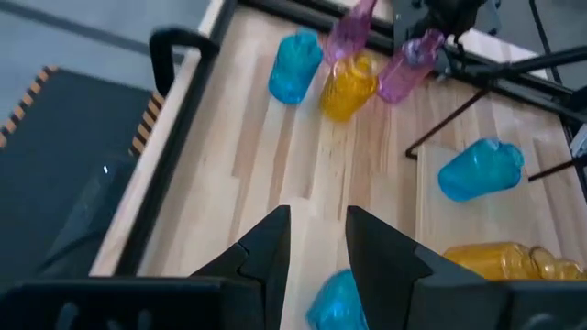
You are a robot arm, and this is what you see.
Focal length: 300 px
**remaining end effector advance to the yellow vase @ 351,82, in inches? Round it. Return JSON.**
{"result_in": 13}

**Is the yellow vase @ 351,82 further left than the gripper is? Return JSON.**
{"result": false}

